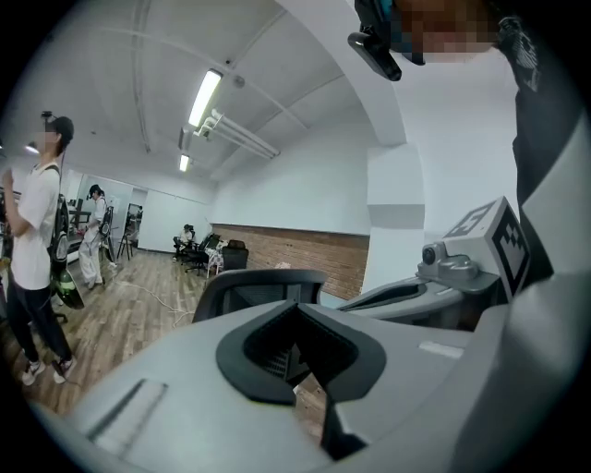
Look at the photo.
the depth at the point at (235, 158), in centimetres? From where the picture was taken, the point at (235, 158) is about 324.5 cm away.
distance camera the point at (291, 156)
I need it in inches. From the lens, the point at (291, 156) is about 83.1 in away.
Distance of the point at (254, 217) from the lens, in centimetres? The range from the camera to the point at (254, 217) is 258.9 cm.
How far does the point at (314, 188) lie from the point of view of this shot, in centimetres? Measured from the camera, the point at (314, 188) is 169.1 cm away.
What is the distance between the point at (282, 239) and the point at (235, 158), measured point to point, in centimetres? A straight line from the point at (282, 239) to the point at (235, 158) would be 274.4 cm long.
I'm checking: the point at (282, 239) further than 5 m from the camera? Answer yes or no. no
